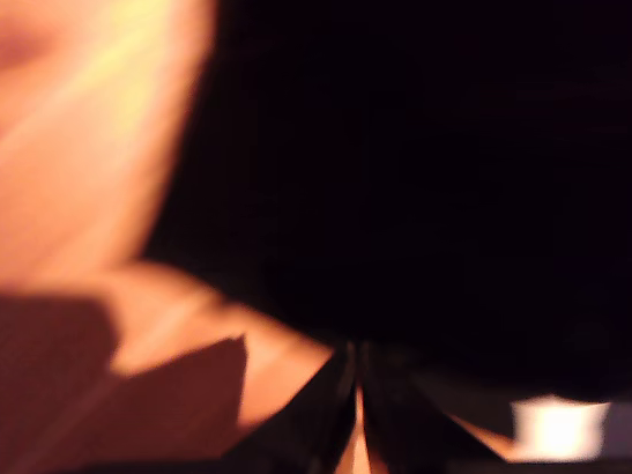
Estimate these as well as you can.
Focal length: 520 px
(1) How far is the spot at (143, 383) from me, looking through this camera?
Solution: Roughly 0.22 m.
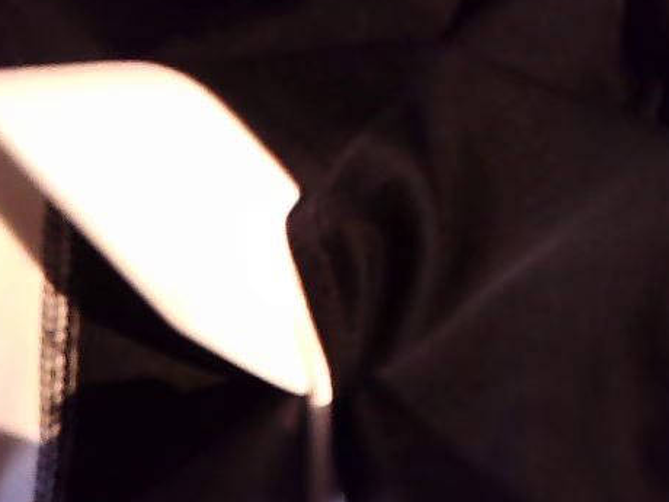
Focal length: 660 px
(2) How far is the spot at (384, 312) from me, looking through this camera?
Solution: Roughly 0.13 m.
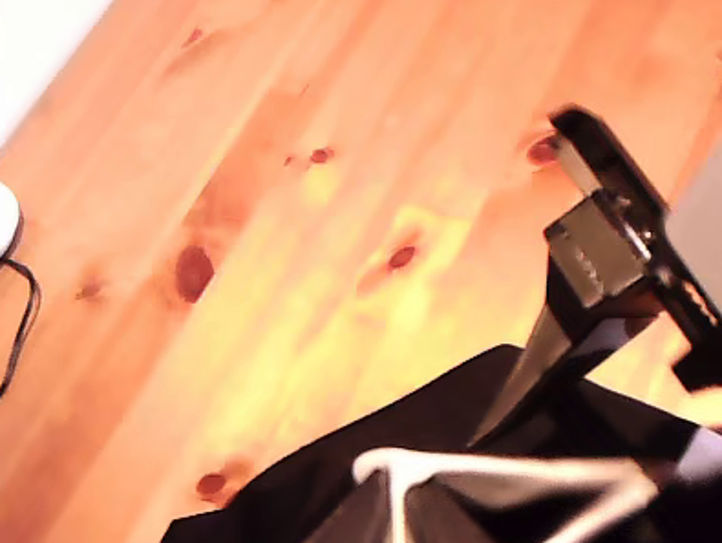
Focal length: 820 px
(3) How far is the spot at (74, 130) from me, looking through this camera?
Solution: Roughly 0.63 m.
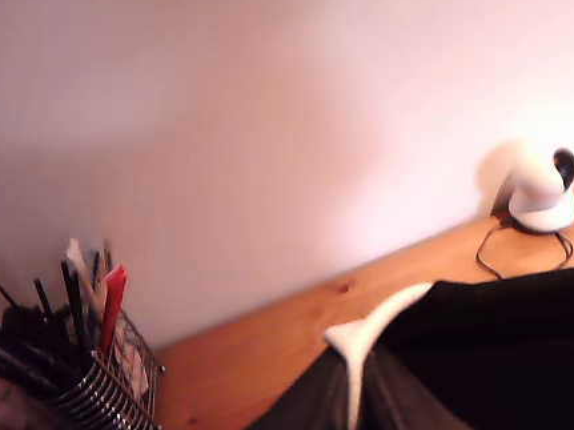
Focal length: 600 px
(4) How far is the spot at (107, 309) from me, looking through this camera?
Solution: Roughly 0.67 m.
